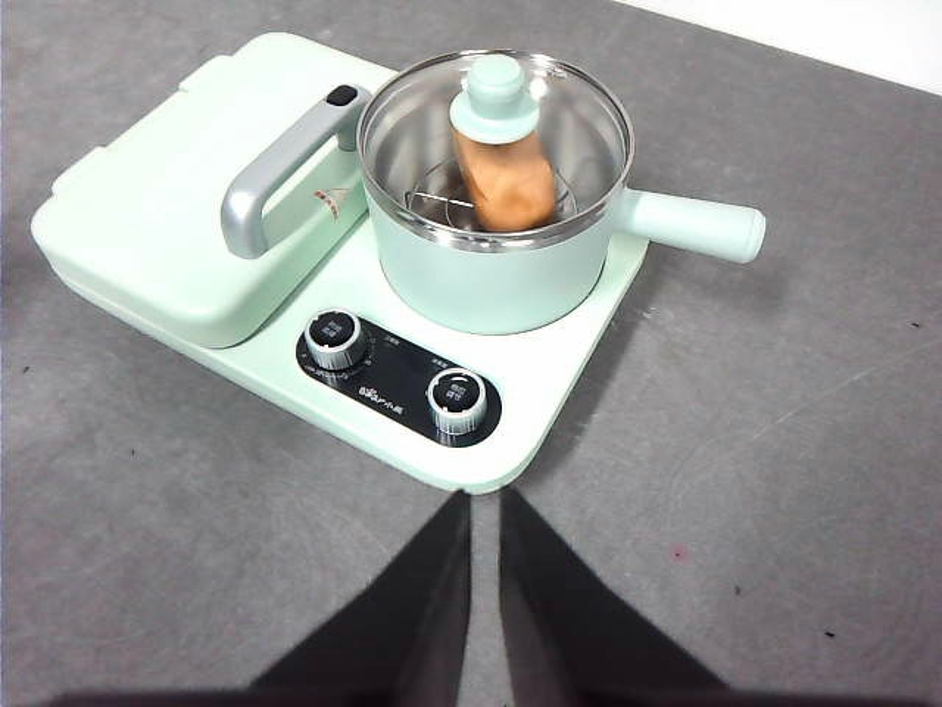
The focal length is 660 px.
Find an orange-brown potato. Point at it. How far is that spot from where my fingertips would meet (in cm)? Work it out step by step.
Where the fingertips would meet: at (487, 510), depth ≈ 12.3 cm
Orange-brown potato: at (508, 177), depth ≈ 37.5 cm
Ahead = object depth − fingertip depth = 37.5 − 12.3 = 25.2 cm
Right of the fingertips ≈ 1.4 cm
Down from the fingertips ≈ -12.8 cm
Straight-line distance = √(ahead² + right² + down²) = √(25.2² + 1.4² + (-12.8)²) = 28.3 cm
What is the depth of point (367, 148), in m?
0.38
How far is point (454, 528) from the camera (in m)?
0.10
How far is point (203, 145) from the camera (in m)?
0.46
